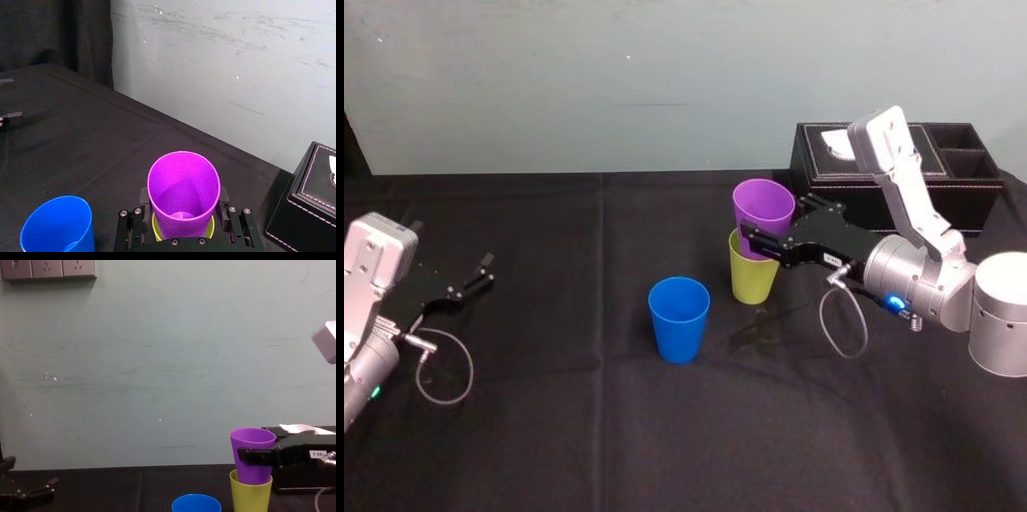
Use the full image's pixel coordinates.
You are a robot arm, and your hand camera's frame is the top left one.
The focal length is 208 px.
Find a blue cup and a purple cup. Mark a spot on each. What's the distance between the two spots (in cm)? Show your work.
Blue cup: pixel (56, 225), depth ~ 23.6 cm
Purple cup: pixel (184, 191), depth ~ 20.1 cm
Difference across the image ~ 15.2 cm
Depth difference = 23.6 - 20.1 = 3.5 cm
Total distance = sqrt(difference across the image**2 + depth difference**2) = sqrt(15.2**2 + 3.5**2) = 15.6 cm
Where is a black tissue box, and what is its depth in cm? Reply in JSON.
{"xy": [310, 205], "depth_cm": 21.7}
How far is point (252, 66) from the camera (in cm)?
58.5
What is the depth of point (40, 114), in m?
0.492
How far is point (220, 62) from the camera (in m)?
0.643
